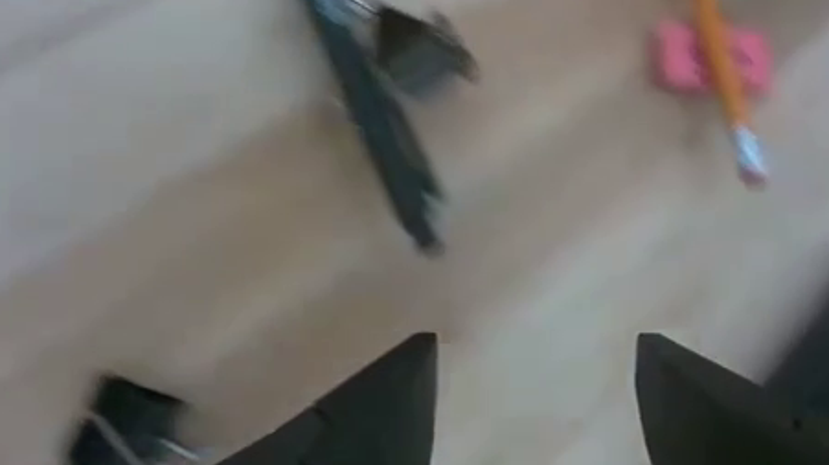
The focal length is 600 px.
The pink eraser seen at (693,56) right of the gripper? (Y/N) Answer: Y.
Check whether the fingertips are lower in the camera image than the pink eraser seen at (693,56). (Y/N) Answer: Y.
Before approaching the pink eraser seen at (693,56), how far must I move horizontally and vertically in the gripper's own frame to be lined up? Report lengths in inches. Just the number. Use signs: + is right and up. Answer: (2.4, 1.8)
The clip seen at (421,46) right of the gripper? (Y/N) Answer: N.
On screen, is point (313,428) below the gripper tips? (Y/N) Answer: Y.
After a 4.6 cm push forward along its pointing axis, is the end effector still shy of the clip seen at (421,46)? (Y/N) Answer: Y.
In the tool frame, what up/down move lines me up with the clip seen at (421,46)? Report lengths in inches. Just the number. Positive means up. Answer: 2.0
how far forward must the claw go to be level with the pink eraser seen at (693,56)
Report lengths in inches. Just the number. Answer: 4.6
